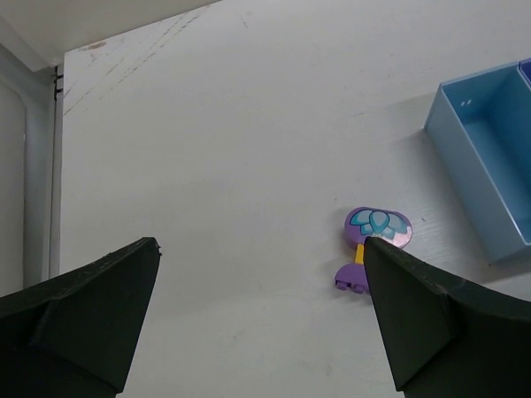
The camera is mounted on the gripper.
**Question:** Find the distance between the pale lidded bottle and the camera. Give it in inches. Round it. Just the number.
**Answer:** no pale lidded bottle in view

**Question:** Where in the image do you see a light blue bin, and how far from the camera (in inches)?
**Answer:** [499, 166], 14 inches

